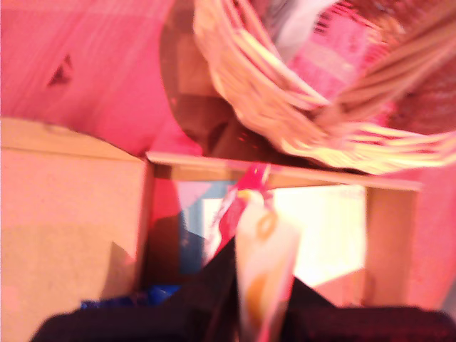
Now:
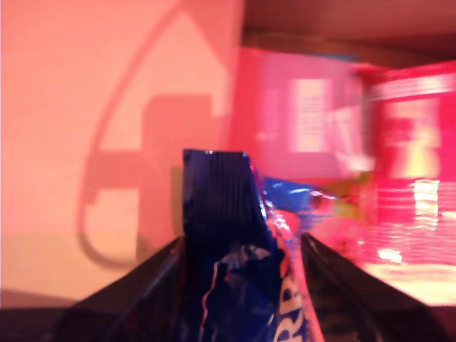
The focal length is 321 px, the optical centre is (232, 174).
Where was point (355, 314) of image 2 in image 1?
on the gripper
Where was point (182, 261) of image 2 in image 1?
on the gripper
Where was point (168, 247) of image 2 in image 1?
on the gripper
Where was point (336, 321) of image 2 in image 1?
on the gripper
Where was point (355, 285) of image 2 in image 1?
on the gripper
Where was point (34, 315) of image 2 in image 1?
on the gripper
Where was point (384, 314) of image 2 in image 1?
on the gripper
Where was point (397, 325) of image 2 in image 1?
on the gripper
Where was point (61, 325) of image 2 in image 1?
on the gripper
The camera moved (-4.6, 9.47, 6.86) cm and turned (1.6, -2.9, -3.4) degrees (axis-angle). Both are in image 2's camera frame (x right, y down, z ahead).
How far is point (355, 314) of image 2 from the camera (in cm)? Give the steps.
Same point in image 1: it moves with the camera, so can't triangulate
Depth ~ 8.5 cm
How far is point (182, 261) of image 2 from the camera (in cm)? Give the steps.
Same point in image 1: it moves with the camera, so can't triangulate
Depth ~ 12.0 cm
